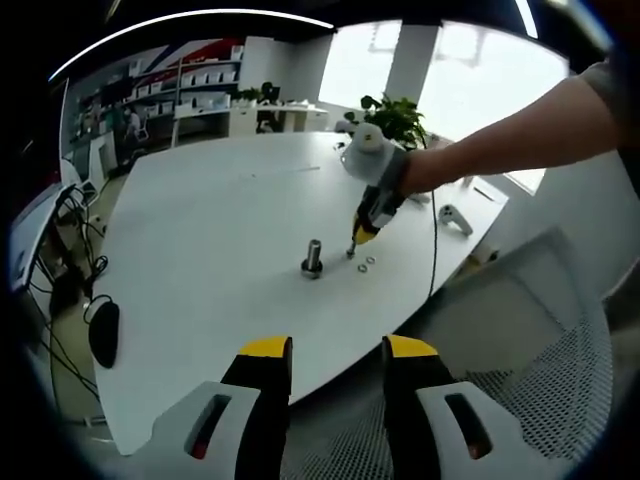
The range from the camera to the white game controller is 60.3 centimetres.
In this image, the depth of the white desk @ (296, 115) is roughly 300.7 centimetres.
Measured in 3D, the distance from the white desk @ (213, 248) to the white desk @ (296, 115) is 341.7 centimetres.
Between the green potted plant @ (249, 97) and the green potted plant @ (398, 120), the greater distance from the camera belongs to the green potted plant @ (249, 97).
